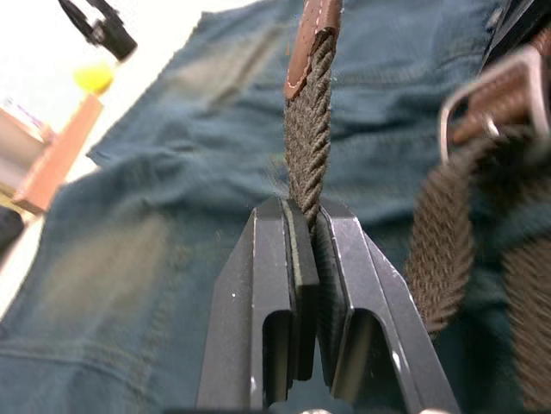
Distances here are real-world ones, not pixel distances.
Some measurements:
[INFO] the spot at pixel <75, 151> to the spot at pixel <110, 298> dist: 324 millimetres
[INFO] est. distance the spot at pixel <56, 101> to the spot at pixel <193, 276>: 534 millimetres
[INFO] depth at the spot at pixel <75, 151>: 514 millimetres
